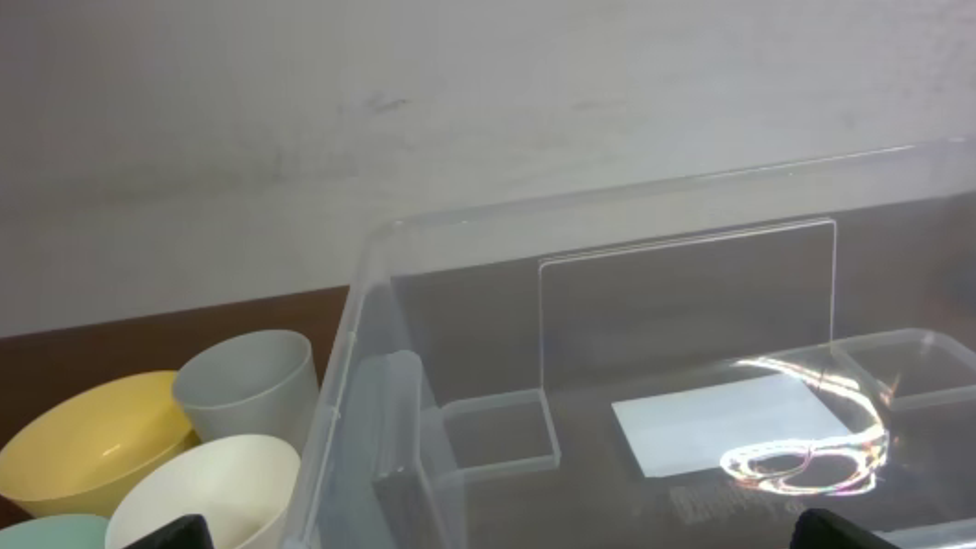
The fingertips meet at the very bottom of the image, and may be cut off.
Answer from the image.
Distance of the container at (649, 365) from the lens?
40cm

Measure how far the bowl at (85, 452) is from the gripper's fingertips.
41cm

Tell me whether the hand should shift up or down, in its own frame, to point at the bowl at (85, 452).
down

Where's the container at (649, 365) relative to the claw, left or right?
right

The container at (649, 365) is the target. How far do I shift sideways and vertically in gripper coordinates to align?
9cm to the right, then 13cm down

